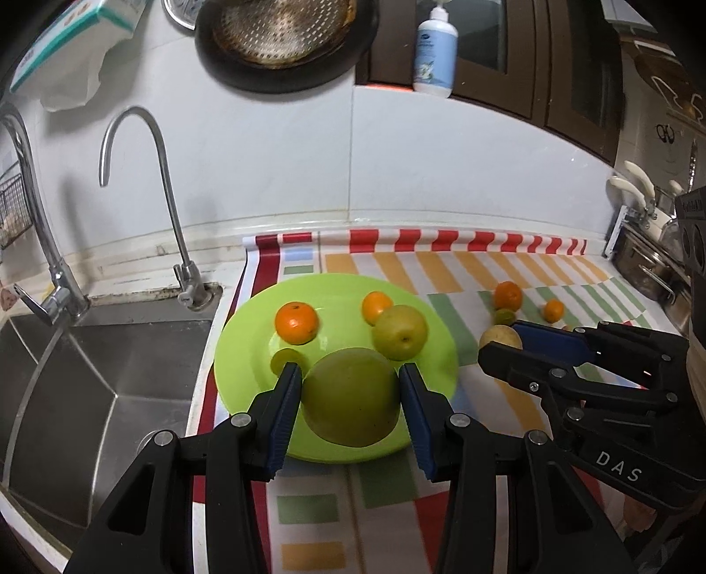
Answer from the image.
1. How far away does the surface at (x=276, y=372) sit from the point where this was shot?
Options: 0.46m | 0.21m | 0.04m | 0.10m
0.21m
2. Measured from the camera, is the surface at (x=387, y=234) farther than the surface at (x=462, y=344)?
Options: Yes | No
Yes
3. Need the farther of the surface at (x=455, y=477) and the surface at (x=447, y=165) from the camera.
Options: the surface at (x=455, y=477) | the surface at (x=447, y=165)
the surface at (x=447, y=165)
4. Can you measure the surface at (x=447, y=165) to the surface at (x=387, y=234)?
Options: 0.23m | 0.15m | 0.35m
0.15m
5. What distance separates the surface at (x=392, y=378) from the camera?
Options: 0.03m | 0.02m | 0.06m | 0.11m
0.11m
